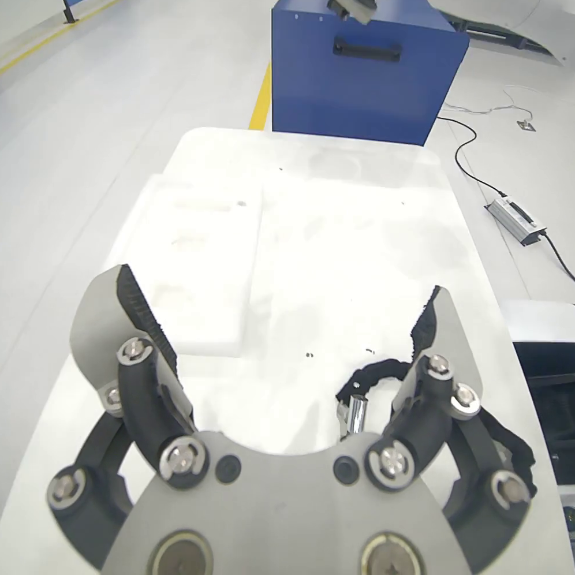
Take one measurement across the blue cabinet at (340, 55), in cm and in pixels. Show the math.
Physical size: about 40.2 cm
Endpoints: (272, 49), (458, 67)
Size in the image = sqrt((458 - 272)^2 + (67 - 49)^2) = 187 px
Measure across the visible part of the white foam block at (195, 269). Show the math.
Physical size: about 19.2 cm
Endpoints: (119, 257), (251, 278)
Size in the image = sqrt((251 - 119)^2 + (278 - 257)^2) = 134 px
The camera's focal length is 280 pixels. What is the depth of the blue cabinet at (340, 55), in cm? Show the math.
Depth = focal length * physical size / size in the image = 280 * 40.2 / 187 = 60.2 cm
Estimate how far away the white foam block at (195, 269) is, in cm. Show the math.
Depth = focal length * physical size / size in the image = 280 * 19.2 / 134 = 40.1 cm
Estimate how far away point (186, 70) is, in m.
2.16
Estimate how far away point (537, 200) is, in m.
1.52
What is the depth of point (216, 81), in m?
2.08
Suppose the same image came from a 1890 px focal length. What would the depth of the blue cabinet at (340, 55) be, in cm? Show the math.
Depth = focal length * physical size / size in the image = 1890 * 40.2 / 187 = 406.3 cm
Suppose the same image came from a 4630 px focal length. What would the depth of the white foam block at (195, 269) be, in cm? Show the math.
Depth = focal length * physical size / size in the image = 4630 * 19.2 / 134 = 663.4 cm
